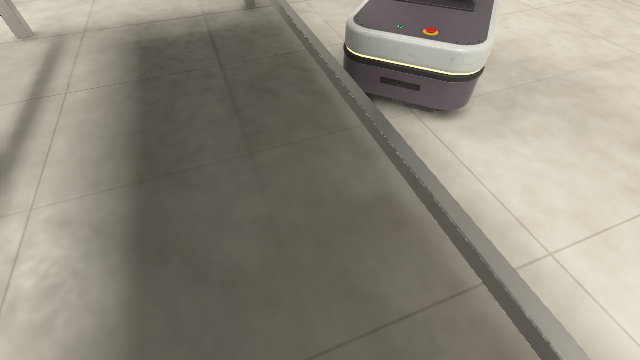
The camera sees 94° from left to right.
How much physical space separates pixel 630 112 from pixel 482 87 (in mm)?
505

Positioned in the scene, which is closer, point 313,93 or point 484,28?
point 484,28

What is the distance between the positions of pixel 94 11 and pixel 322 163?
178.1 cm

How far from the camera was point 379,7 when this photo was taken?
109.4 centimetres

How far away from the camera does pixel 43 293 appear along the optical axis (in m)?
0.665

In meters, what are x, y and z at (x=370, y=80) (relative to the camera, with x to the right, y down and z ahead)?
(0.180, -0.355, 1.075)

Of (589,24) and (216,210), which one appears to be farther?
(589,24)

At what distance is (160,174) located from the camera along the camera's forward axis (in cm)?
89.8

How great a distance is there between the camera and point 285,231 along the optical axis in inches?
30.23

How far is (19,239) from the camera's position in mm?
755

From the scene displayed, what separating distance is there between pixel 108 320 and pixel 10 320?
0.205 meters

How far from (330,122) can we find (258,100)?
302 mm

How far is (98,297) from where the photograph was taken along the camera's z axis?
2.163ft

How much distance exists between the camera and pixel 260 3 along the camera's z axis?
5.916 feet

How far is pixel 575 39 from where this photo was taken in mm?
1478

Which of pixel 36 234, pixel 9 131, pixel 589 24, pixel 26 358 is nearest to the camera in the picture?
pixel 26 358

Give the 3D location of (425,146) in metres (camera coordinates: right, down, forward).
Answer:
(0.341, -0.108, 0.975)

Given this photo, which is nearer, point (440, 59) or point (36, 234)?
point (36, 234)

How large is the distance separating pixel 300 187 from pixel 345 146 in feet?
0.725

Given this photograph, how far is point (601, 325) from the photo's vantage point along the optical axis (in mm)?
619

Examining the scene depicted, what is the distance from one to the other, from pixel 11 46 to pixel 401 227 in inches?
77.53

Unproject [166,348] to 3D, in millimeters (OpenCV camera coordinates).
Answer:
(-302, 332, 594)

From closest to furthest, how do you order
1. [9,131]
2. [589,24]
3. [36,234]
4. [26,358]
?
[26,358]
[36,234]
[9,131]
[589,24]
